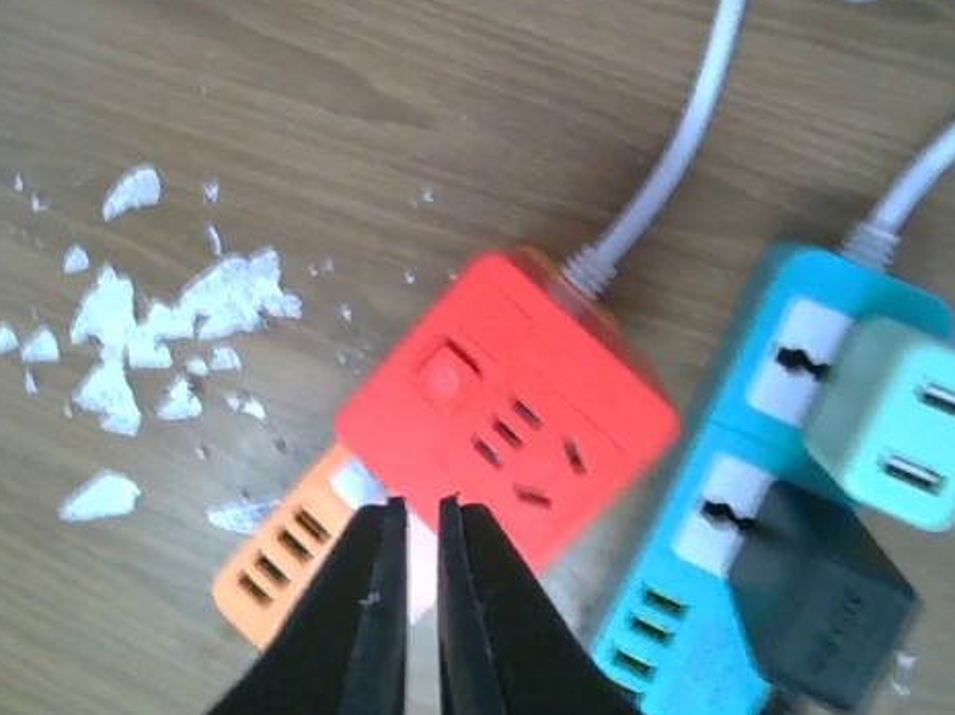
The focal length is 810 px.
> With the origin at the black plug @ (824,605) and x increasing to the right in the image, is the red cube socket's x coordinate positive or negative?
negative
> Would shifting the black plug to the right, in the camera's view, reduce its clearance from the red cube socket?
no
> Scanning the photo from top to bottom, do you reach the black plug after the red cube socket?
yes
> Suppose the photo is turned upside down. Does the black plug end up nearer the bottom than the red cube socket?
no
